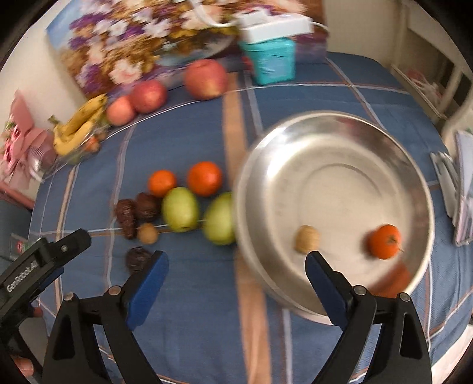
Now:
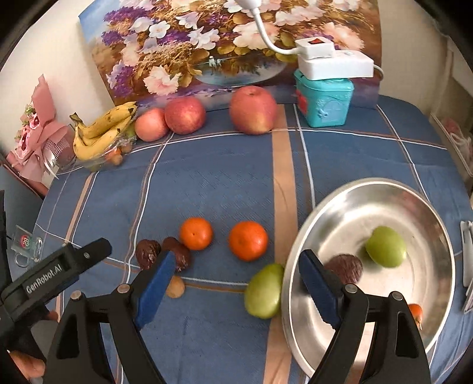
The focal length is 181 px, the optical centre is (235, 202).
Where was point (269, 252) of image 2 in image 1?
[224, 186]
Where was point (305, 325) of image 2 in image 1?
[268, 249]
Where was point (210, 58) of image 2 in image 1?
[165, 43]
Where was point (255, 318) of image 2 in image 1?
[218, 249]
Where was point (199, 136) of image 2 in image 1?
[162, 110]
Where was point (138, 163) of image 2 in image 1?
[113, 145]
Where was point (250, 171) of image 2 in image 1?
[205, 127]
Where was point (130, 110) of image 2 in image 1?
[101, 101]
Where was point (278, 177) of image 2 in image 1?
[229, 127]
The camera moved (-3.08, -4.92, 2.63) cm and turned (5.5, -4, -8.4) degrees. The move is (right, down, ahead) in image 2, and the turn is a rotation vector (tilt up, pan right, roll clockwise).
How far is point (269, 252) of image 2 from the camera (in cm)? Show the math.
In image 1: (224, 186)
Lens distortion: small
Corrected for the turn = (224, 186) rotated by (-5.5, 4, 8.4) degrees = (238, 203)
Parallax in y = 203 - 252 = -49 px
Pixels from centre = 203 - 202 = 1 px
Depth = (focal length * move down - pixels from centre * move ahead) / parallax = (181 * (-4.92) - 1 * 2.63) / (-49) = (-890.52 - 2.63) / (-49) = -893.15 / (-49) = 18.2 cm
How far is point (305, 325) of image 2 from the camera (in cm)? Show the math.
In image 1: (268, 249)
Lens distortion: too large to triangulate
Depth ~ 13.1 cm
